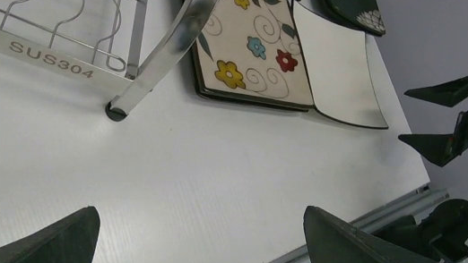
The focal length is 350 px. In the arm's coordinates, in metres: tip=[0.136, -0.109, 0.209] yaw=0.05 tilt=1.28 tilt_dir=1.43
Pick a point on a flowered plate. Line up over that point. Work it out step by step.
Flowered plate: at (251, 41)
Going straight down, the gripper lands at: (77, 255)
Offset right in the picture ~ 0.201 m
Offset up in the picture ~ 0.309 m
Picture right, in the arm's axes = (cos(yaw), sin(yaw)) = (cos(0.05), sin(0.05)) = (0.999, 0.050)
Picture up, in the arm's axes = (-sin(yaw), cos(yaw)) = (-0.050, 0.999)
Move = offset right * picture right + offset up * picture up = 0.201 * (0.999, 0.050) + 0.309 * (-0.050, 0.999) = (0.185, 0.319) m
Goal = tip + move = (0.136, -0.109) + (0.185, 0.319) = (0.321, 0.210) m
Length of the move = sqrt(0.185**2 + 0.319**2) = 0.369 m
Lined up to begin with (within 0.02 m)? 0.369 >= 0.02, so no
